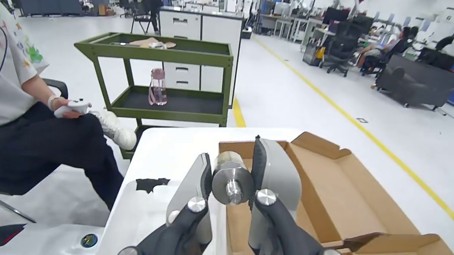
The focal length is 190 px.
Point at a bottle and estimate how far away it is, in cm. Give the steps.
Position in the image: (157, 97)
Opposite edges: (157, 68), (157, 104)
Span in the image = 104 - 68 = 36 px
Actual span ~ 21.2 cm
Depth = focal length * actual span / span in the image = 190 * 21.2 / 36 = 111.9 cm
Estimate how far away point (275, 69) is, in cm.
324.6
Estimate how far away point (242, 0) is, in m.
4.274
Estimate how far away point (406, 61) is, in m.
2.435
